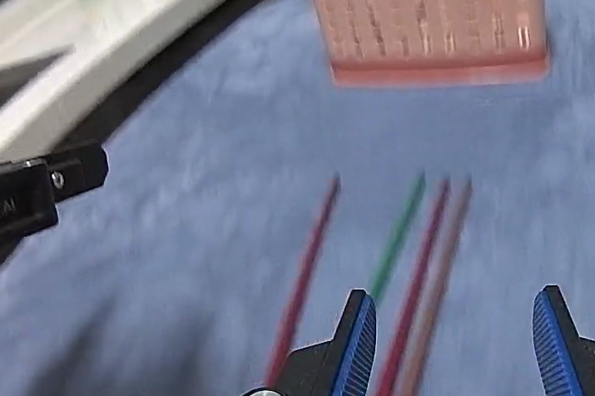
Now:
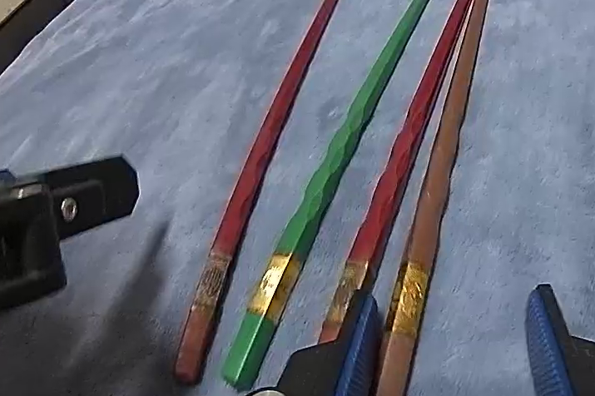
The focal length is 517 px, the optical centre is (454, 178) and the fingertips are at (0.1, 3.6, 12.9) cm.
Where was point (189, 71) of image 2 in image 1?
[201, 307]
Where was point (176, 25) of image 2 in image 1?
[183, 241]
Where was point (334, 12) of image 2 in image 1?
[317, 262]
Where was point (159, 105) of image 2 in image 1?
[178, 339]
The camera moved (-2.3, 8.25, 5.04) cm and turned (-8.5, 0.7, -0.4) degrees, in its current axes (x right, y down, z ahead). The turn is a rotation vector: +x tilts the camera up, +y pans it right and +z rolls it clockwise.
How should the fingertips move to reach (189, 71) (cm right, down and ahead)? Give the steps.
Same point in image 1: (201, 307)
Lens distortion: too large to triangulate
Depth ≈ 21.6 cm
Right of the camera ≈ -12.4 cm
Down from the camera ≈ -5.0 cm
Offset = (right, down, depth) - fingertips = (-12.4, -5.0, 21.6) - (0.1, 3.6, 12.9) = (-12.5, -8.6, 8.7) cm
Between the fingers? no
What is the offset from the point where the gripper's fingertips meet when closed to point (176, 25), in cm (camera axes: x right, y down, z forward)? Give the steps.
Same point in image 1: (183, 241)
Lens distortion: too large to triangulate
Depth ≈ 25.1 cm
Right of the camera ≈ -15.6 cm
Down from the camera ≈ -8.6 cm
Offset = (right, down, depth) - fingertips = (-15.6, -8.6, 25.1) - (0.1, 3.6, 12.9) = (-15.7, -12.2, 12.2) cm
Between the fingers? no
